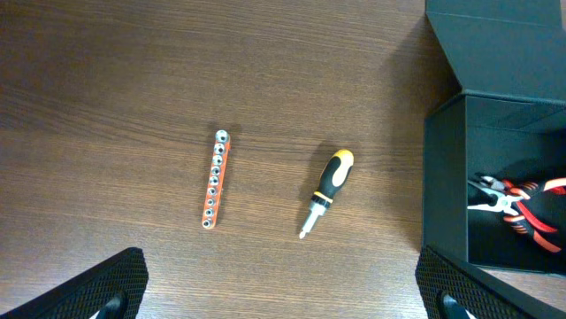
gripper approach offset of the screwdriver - 22 centimeters
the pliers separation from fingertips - 39 centimeters
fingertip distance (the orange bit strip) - 27 centimeters
